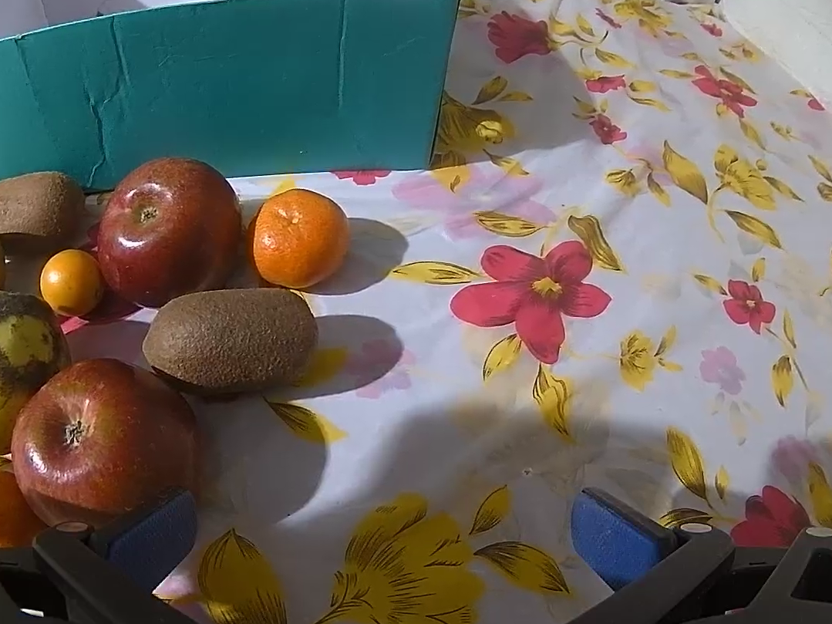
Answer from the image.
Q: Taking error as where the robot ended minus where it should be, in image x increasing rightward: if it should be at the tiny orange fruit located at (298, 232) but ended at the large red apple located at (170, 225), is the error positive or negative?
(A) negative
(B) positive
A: (A) negative
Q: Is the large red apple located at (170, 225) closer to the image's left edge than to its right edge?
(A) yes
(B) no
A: (A) yes
